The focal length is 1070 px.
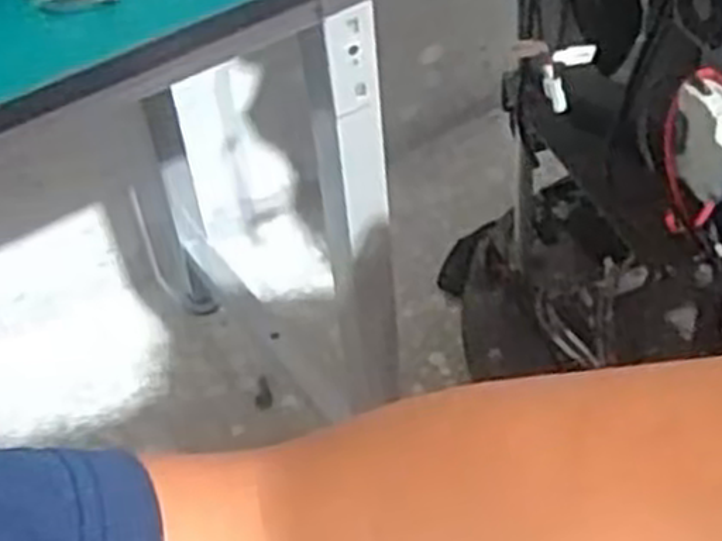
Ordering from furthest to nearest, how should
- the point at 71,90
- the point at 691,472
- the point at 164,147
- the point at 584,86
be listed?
the point at 164,147 > the point at 584,86 > the point at 71,90 > the point at 691,472

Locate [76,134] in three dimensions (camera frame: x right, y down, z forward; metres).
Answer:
(-0.321, -0.154, 1.214)

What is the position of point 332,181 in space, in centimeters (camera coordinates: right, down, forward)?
(-4.1, -12.7, 151.0)

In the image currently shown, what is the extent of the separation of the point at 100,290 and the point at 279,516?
3.757 feet

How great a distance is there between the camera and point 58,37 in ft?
1.839

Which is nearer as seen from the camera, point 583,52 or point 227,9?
point 227,9

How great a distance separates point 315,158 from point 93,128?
1.166 ft

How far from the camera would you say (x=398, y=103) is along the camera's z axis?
1495 mm

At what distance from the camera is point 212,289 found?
4.650ft

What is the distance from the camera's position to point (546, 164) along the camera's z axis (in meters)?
1.240

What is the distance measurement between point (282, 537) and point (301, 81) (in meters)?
1.088

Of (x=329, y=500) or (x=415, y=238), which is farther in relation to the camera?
(x=415, y=238)

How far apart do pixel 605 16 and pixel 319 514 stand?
64.5 cm

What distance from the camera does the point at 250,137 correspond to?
1.432 metres

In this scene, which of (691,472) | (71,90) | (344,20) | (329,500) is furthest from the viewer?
(344,20)

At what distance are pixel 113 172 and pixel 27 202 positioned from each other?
4.37 inches

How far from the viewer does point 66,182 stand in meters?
1.278

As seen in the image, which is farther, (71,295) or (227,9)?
(71,295)

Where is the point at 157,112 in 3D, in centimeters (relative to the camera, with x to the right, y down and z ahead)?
(-22.5, -17.6, 118.5)

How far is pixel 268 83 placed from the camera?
1360mm

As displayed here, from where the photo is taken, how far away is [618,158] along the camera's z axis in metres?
0.954

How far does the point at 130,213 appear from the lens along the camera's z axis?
133.3 cm
